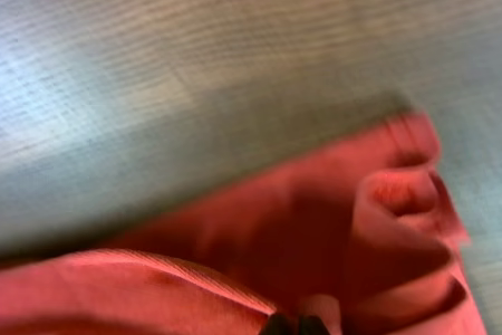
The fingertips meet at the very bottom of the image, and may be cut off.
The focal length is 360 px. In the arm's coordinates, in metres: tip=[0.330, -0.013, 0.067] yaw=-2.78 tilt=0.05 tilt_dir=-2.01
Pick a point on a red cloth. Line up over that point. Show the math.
Red cloth: pixel (118, 322)
Going straight down, the gripper lands at: (295, 198)
Offset right in the image ≈ -0.096 m
Offset up in the image ≈ -0.071 m
Image right, in the arm's axes = (cos(yaw), sin(yaw)) = (cos(-2.78), sin(-2.78)) = (-0.935, -0.354)
Image up, in the arm's axes = (-sin(yaw), cos(yaw)) = (0.354, -0.935)
Move = offset right × image right + offset up × image up = -0.096 × (-0.935, -0.354) + (-0.071) × (0.354, -0.935) = (0.065, 0.100) m
Goal = tip + move = (0.330, -0.013) + (0.065, 0.100) = (0.395, 0.087) m
Distance to move = √(0.065² + 0.100²) = 0.119 m
Lined up already (within 0.02 m)? 0.119 ≥ 0.02, so no
